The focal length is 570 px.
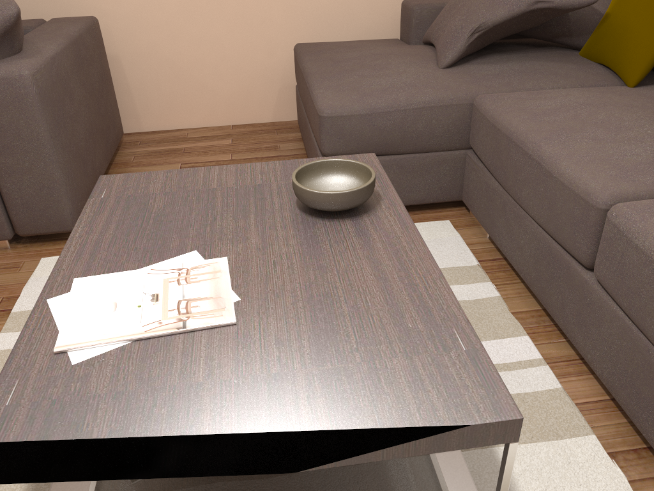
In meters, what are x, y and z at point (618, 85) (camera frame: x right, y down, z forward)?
(1.26, -0.69, 2.45)

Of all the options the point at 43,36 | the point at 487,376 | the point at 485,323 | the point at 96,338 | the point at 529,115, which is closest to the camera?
the point at 487,376

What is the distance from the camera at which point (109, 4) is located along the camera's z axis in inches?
131

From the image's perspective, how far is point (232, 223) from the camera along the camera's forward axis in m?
1.44

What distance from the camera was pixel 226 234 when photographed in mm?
1392

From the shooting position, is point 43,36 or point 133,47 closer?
point 43,36

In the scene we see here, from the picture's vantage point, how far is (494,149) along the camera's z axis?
2.17 meters

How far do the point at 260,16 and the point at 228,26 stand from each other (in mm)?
205

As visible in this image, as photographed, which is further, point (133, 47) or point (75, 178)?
point (133, 47)

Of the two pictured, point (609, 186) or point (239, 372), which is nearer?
point (239, 372)

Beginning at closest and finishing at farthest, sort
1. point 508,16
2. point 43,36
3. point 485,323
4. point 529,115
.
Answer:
point 485,323
point 529,115
point 508,16
point 43,36

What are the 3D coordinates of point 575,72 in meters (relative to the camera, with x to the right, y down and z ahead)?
(1.11, -0.77, 2.53)

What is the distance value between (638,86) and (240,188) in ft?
5.96

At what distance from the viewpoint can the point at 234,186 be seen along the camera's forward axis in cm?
163

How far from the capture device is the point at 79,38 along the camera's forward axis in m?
2.77

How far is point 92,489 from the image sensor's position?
3.69 ft

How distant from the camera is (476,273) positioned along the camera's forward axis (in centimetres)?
220

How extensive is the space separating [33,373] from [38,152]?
5.04ft

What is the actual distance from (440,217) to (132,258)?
5.31 feet

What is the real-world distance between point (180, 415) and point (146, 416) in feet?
0.18

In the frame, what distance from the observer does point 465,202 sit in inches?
101

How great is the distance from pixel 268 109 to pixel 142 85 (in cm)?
81

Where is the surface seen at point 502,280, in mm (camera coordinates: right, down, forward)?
(667, 135, 2155)
